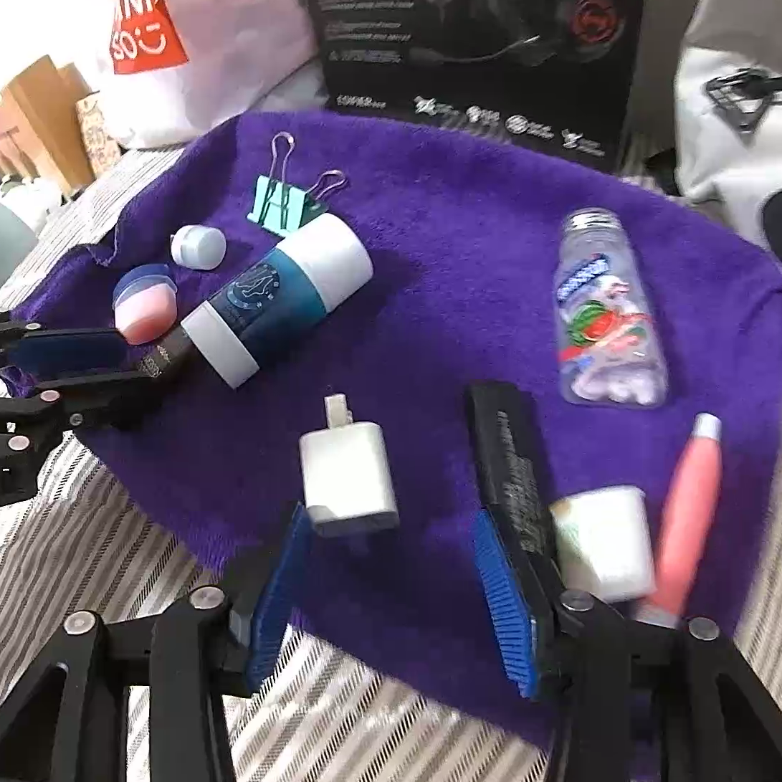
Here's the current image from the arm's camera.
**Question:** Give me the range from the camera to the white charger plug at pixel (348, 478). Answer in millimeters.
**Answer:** 124

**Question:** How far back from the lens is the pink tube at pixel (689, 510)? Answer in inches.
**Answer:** 4.6

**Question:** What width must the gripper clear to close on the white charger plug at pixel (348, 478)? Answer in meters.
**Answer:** 0.025

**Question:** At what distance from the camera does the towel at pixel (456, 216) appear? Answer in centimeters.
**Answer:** 20.0

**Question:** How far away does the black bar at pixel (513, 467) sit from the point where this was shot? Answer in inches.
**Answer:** 5.2

